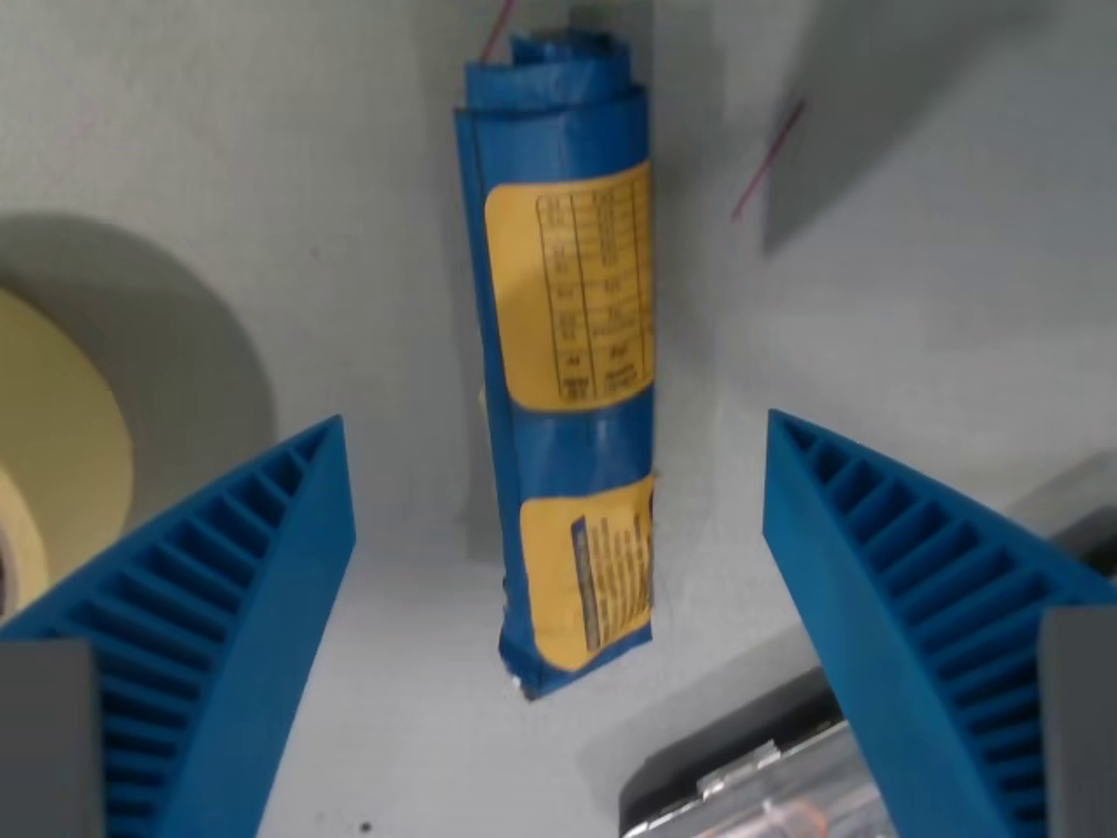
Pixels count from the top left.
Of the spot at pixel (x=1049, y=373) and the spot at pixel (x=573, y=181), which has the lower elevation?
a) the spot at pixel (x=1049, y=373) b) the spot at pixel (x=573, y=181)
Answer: a
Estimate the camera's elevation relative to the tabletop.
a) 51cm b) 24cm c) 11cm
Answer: b
